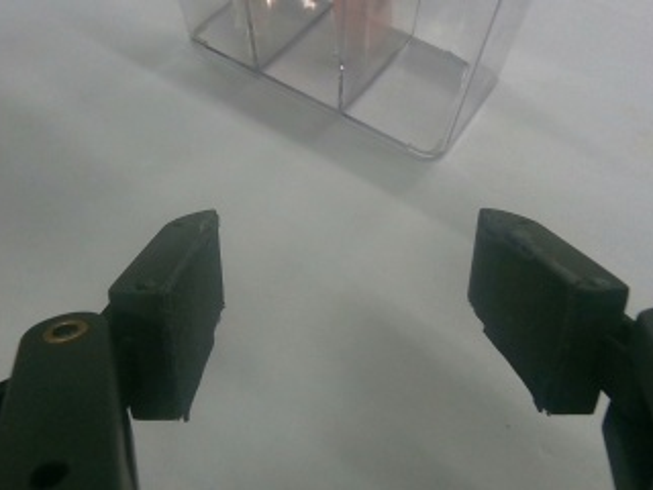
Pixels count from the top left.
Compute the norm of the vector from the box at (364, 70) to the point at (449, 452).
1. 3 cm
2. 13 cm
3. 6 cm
2
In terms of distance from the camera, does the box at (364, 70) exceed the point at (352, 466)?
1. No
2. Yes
2
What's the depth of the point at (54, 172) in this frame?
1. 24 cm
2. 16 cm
2
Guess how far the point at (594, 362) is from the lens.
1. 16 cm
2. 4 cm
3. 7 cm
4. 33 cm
3
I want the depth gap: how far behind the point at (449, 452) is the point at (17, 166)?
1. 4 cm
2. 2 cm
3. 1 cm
1
